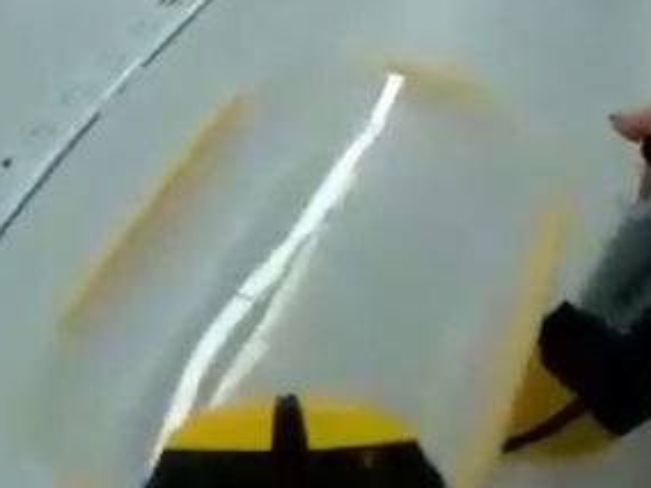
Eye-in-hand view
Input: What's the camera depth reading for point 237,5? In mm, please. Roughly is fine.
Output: Roughly 356 mm.
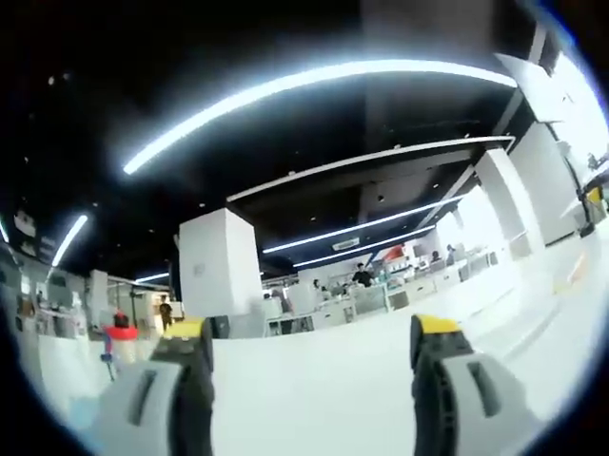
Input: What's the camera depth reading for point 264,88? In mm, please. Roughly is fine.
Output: Roughly 1385 mm.
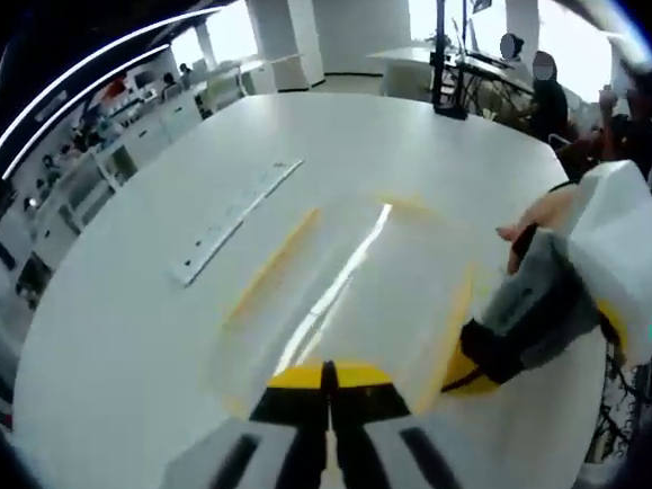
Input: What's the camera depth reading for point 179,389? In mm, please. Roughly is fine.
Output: Roughly 181 mm.
